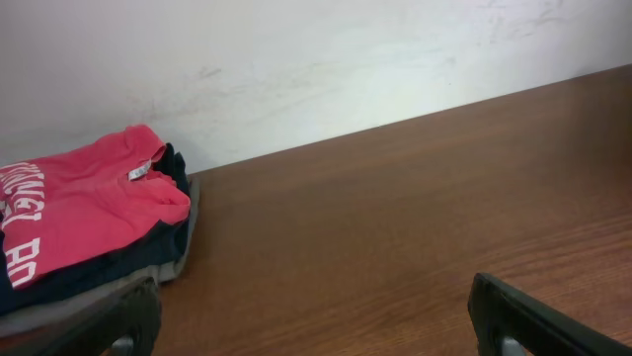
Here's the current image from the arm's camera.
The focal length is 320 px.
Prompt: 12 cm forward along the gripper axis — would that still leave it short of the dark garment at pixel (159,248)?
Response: Yes

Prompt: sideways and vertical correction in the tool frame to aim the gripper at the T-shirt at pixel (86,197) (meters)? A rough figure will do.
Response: Left: 0.27 m / down: 0.11 m

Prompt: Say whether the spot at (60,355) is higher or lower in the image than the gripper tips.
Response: Lower

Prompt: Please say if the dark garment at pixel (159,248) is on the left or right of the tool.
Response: Left

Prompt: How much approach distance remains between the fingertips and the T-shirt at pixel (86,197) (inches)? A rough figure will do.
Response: 10 in

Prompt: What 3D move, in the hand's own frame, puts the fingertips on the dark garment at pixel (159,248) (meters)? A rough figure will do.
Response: Left: 0.18 m / down: 0.15 m / forward: 0.21 m

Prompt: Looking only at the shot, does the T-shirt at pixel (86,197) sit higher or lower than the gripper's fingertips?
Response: Higher

